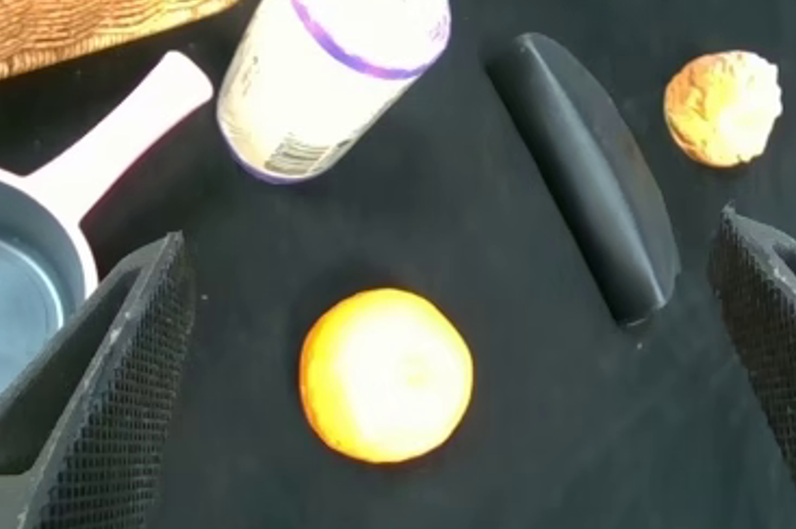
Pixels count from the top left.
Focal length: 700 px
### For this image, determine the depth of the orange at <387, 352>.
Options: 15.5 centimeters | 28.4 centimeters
28.4 centimeters

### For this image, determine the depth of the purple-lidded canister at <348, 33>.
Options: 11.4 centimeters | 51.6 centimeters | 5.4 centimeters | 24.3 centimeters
24.3 centimeters

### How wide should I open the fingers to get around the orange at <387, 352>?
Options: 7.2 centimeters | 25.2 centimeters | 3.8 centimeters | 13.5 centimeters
7.2 centimeters

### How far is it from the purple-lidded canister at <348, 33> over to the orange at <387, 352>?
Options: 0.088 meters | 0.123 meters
0.123 meters

